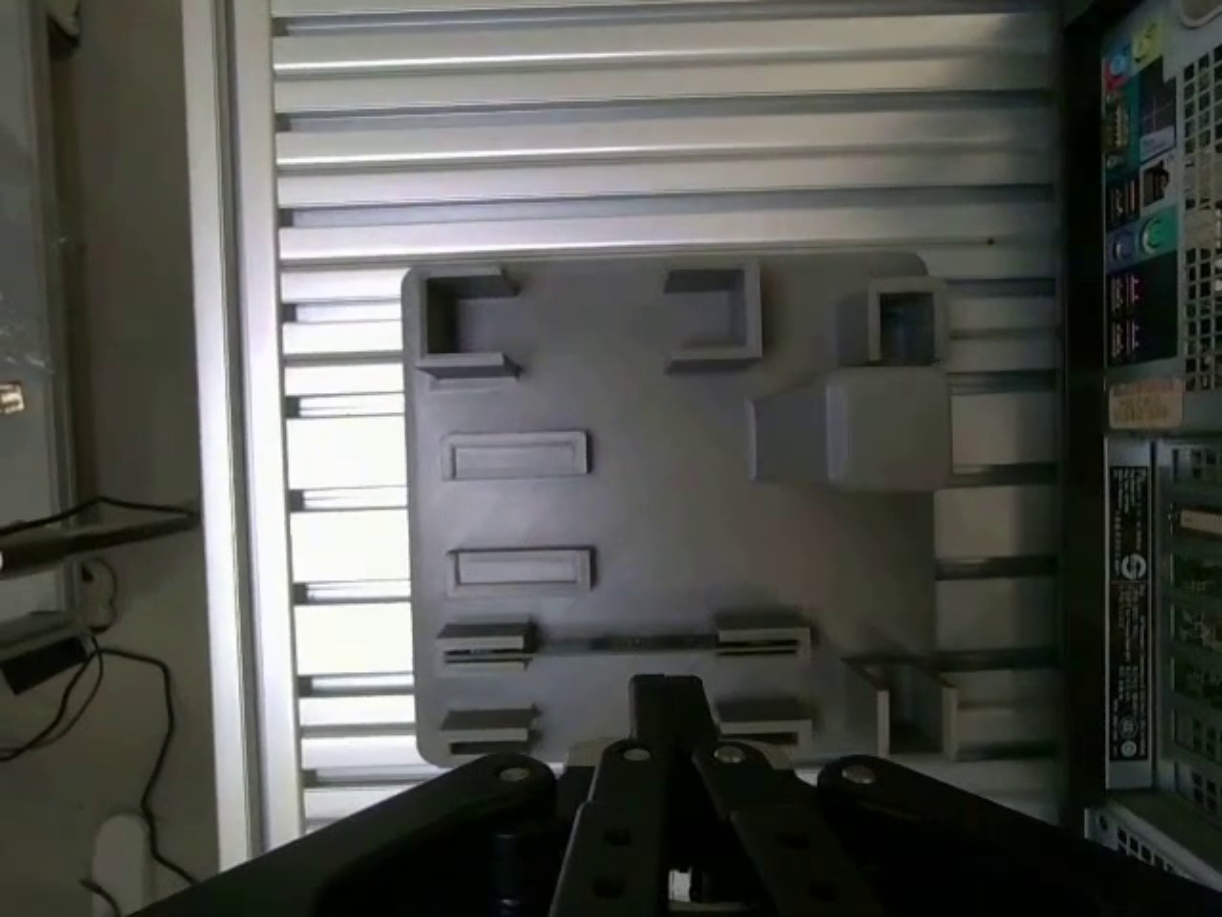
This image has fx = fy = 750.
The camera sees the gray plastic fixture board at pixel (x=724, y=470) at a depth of 308 mm.
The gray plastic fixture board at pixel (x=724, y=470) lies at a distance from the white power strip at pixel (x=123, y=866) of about 1350 mm.
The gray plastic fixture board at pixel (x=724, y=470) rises 148 mm from the work surface.
